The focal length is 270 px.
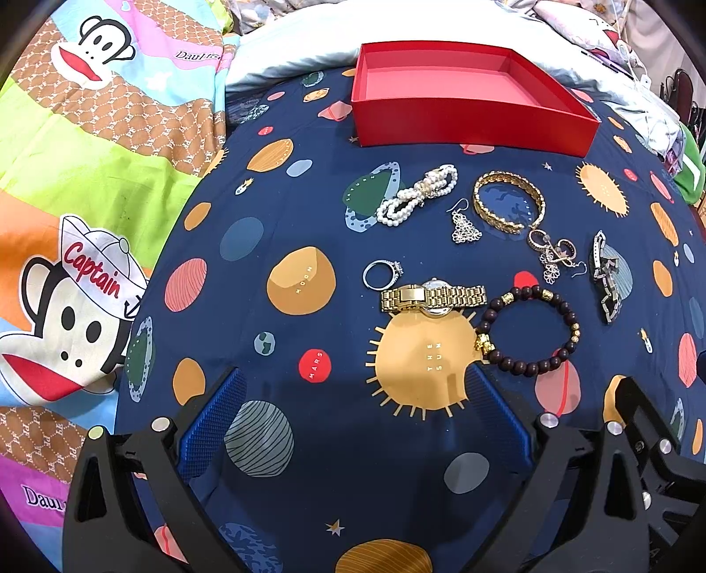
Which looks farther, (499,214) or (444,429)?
(499,214)

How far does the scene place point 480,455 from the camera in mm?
109

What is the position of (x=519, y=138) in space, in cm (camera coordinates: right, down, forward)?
(15.0, -13.4, 18.5)

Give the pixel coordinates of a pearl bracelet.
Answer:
[417,194]

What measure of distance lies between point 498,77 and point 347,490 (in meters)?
0.500

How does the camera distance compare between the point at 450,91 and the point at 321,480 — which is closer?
the point at 321,480

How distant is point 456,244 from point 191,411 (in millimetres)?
169

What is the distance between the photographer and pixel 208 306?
17.8 cm

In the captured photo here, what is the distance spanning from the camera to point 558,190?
6.67 inches

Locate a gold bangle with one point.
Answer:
[508,201]

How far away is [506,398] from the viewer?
0.078m

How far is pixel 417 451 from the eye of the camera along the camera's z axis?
117 millimetres

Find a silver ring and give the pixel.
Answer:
(383, 273)

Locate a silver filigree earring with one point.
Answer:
[463, 225]

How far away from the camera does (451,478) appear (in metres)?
0.106

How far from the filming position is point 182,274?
7.81 inches

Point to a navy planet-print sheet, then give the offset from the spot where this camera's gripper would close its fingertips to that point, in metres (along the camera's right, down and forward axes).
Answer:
(274, 229), offset (-0.060, -0.078, 0.067)

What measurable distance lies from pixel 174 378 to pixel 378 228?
18.3cm

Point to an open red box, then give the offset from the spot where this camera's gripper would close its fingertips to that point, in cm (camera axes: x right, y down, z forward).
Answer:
(468,128), offset (9.9, -17.0, 5.8)

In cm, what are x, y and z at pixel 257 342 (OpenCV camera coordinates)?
(-5.9, 3.5, 15.8)

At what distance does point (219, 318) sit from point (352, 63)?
431mm

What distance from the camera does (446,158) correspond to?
0.657ft

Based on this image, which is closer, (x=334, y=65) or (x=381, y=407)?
(x=381, y=407)
